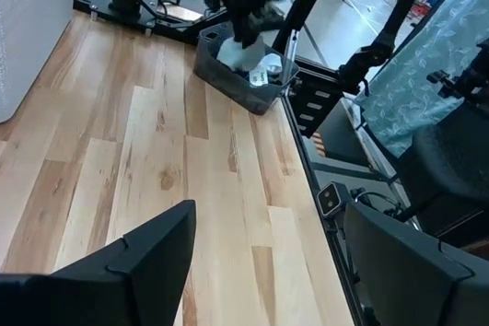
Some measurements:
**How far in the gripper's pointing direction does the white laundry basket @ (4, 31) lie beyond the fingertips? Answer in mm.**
240

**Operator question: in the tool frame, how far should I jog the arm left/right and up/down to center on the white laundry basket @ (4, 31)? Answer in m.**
0.261 to the left / 0.085 up

